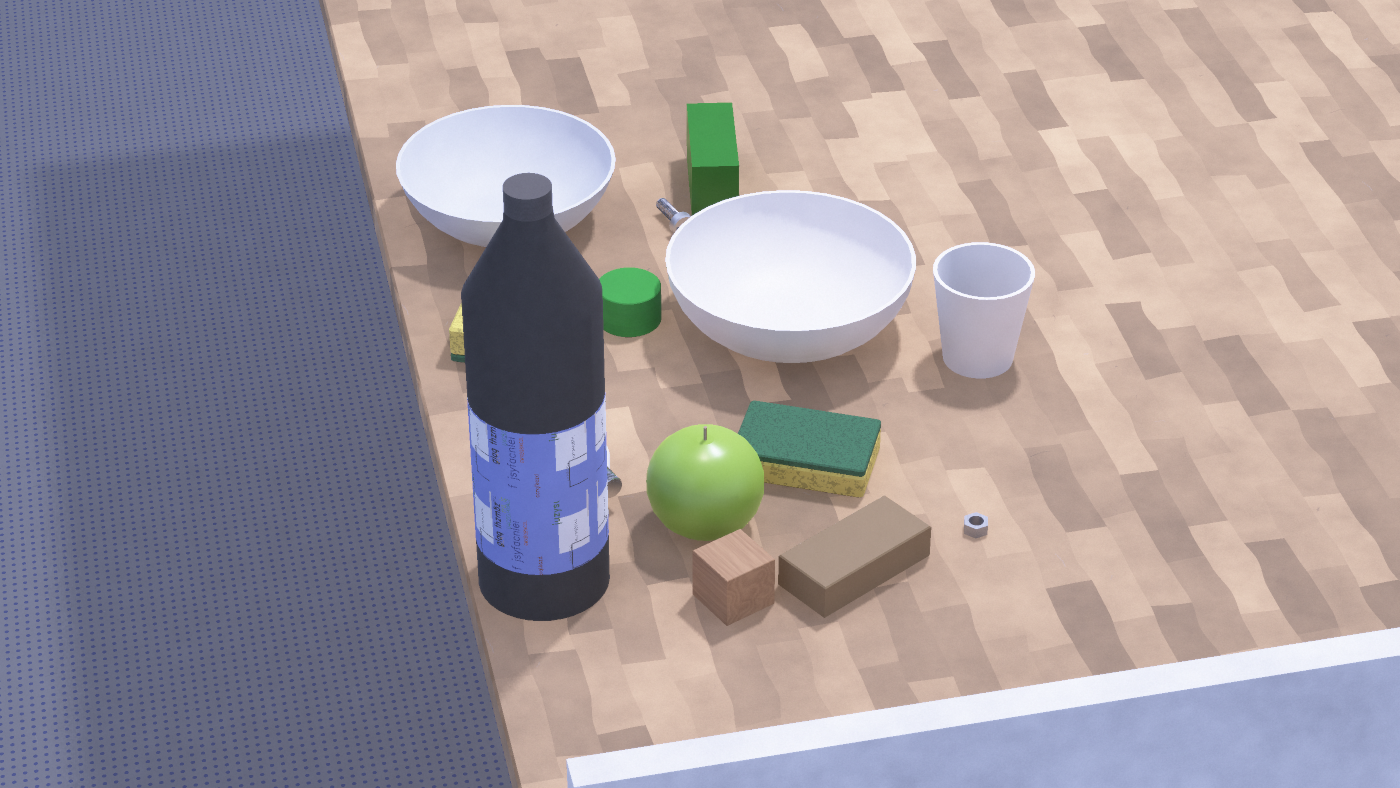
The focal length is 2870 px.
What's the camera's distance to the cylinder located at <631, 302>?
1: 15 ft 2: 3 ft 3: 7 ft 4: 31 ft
3
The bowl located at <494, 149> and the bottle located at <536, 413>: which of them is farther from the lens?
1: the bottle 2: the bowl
2
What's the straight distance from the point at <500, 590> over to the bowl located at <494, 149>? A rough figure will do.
2 ft
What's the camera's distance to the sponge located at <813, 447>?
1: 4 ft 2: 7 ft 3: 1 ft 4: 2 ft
2
